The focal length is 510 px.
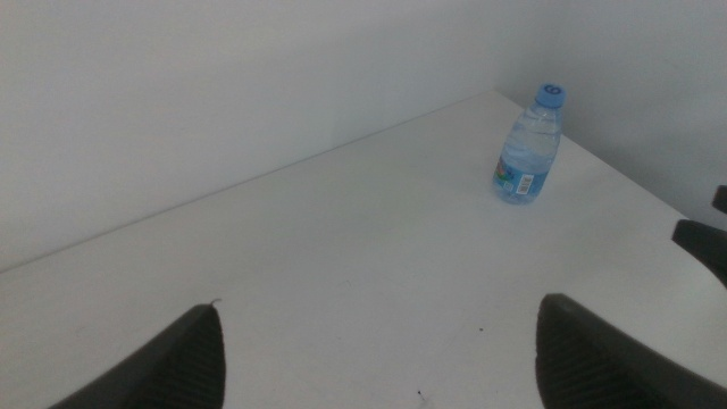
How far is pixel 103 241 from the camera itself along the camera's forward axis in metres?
0.628

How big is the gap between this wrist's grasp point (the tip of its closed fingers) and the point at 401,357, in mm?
434

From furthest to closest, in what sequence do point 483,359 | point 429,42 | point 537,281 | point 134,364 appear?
1. point 429,42
2. point 537,281
3. point 483,359
4. point 134,364

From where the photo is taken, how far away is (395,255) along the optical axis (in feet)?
2.078

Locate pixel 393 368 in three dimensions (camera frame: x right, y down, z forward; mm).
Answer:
(30, 167, 524)

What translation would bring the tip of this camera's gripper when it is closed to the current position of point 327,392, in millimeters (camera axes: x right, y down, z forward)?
(-39, 152, 384)

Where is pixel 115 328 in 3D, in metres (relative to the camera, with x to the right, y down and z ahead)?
(-0.261, 0.131, 0.543)

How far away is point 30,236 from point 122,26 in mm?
259

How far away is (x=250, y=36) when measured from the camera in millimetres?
570

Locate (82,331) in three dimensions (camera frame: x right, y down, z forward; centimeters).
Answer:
(-29.3, 13.2, 53.9)

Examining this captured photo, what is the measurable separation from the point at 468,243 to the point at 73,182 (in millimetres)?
460

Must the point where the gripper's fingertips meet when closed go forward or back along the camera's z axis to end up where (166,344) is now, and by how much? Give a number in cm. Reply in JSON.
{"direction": "back", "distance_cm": 2.4}

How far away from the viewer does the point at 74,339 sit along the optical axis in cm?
53.2

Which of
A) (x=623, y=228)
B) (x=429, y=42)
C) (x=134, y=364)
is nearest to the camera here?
(x=134, y=364)

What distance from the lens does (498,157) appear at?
2.555 feet

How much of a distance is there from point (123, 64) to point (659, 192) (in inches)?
32.41

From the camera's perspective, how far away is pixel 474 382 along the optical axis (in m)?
0.516

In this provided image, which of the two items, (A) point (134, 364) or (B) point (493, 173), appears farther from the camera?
(B) point (493, 173)

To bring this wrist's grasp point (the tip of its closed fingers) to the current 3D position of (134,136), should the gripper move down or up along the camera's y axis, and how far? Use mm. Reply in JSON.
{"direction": "up", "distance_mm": 105}

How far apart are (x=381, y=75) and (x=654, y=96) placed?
1.443ft

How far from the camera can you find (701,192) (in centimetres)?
80.3

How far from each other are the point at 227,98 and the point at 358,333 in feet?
1.014

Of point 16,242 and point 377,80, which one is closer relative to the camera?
point 16,242

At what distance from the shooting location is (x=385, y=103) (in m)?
0.774

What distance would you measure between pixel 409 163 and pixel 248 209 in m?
0.246

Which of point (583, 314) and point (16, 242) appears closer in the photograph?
point (583, 314)

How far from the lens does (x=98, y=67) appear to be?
49.7 centimetres
